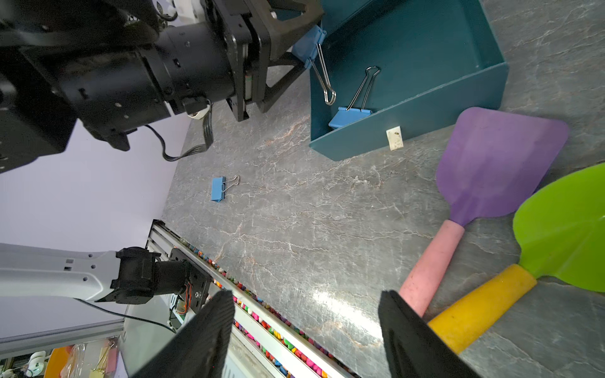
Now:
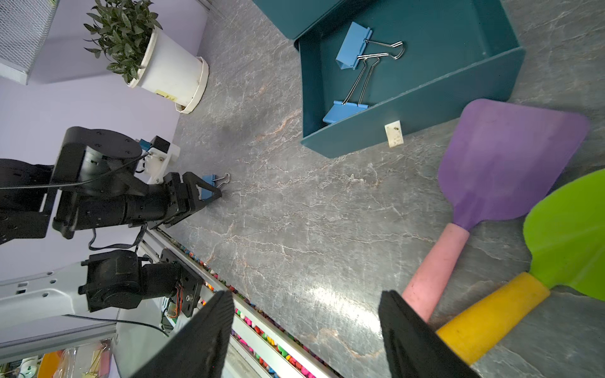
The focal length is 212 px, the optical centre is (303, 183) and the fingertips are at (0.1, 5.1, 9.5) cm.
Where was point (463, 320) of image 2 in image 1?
[458, 307]
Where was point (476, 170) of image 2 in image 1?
[471, 172]
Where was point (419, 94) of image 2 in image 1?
[418, 101]
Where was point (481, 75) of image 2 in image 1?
[472, 86]
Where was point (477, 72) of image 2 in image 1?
[469, 83]
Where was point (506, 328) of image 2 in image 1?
[497, 313]
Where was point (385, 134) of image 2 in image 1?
[387, 139]
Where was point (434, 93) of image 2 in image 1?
[432, 101]
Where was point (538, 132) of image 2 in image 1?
[526, 137]
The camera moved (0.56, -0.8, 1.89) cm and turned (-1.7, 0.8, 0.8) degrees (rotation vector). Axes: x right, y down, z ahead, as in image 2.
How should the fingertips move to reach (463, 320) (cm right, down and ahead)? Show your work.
Match in image 1: (458, 307)
Lens distortion: small
With the camera's turn undone = (458, 307) rotated by (1.7, -0.8, -0.8) degrees = (453, 295)
Disparity in y = 295 - 320 = -25 px
Pixels from centre = 295 - 183 = 112 px
Depth = (focal length * move down - pixels from centre * move ahead) / disparity = (212 * (-0.8) - 112 * 1.89) / (-25) = (-169.6 - 211.68) / (-25) = -381.28 / (-25) = 15.3 cm
Right of the camera ≈ 11.6 cm
Down from the camera ≈ 9.2 cm
Offset = (right, down, depth) - fingertips = (11.6, 9.2, 15.3) - (0.1, 5.1, 9.5) = (11.5, 4.1, 5.8) cm
Would closing now pinch that exact spot? no
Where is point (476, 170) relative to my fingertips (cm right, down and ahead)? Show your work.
Match in image 1: (471, 172)
Lens distortion: small
With the camera's turn undone = (471, 172) rotated by (1.7, -0.8, -0.8) degrees = (466, 164)
Disparity in x = 466 - 476 = -10 px
Pixels from centre = 466 - 303 = 163 px
Depth = (focal length * move right - pixels from centre * move ahead) / disparity = (212 * 0.56 - 163 * 1.89) / (-10) = (118.72 - 308.07) / (-10) = -189.35 / (-10) = 18.9 cm
Right of the camera = (x - centre x) * depth / focal length = (476 - 303) * 18.9 / 212 = 15.4 cm
Down from the camera = (y - centre y) * depth / focal length = (170 - 183) * 18.9 / 212 = -1.2 cm
Offset = (right, down, depth) - fingertips = (15.4, -1.2, 18.9) - (0.1, 5.1, 9.5) = (15.3, -6.3, 9.4) cm
Would closing now pinch that exact spot? no
